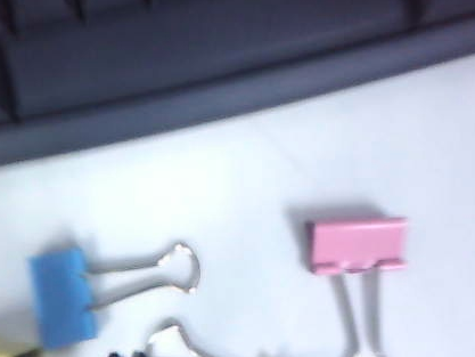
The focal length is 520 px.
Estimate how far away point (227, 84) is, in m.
0.145
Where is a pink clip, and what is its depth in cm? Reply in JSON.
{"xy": [346, 245], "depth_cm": 14.6}
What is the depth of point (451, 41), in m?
0.148
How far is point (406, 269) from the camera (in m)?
0.152
